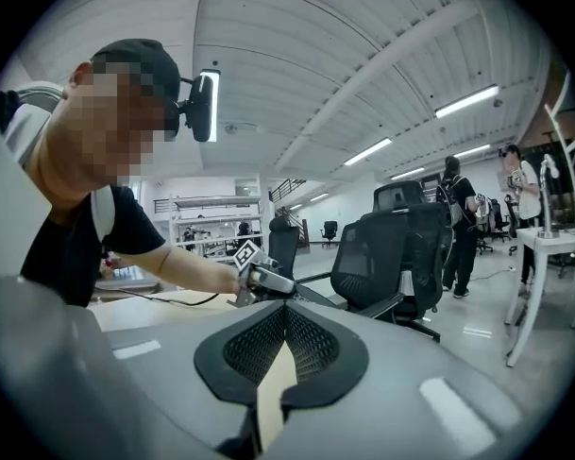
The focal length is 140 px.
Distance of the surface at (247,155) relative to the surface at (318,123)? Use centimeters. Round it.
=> It comes to 178 centimeters.
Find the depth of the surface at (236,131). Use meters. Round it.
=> Roughly 1.79 meters.
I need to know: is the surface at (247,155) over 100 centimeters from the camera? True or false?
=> True
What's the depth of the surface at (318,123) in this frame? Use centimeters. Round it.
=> I'd estimate 209 centimeters.
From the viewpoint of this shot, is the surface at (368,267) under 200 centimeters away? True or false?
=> True
